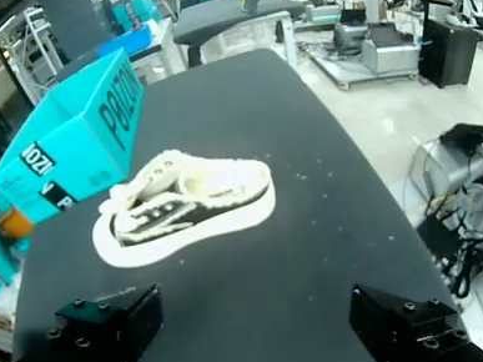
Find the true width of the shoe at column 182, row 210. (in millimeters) Close to 121 millimeters.
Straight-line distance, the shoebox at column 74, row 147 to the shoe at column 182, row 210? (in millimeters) roughly 261 millimeters
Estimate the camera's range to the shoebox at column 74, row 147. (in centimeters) Its depth is about 36.2 centimeters.
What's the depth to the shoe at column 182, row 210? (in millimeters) That's 274 millimeters.
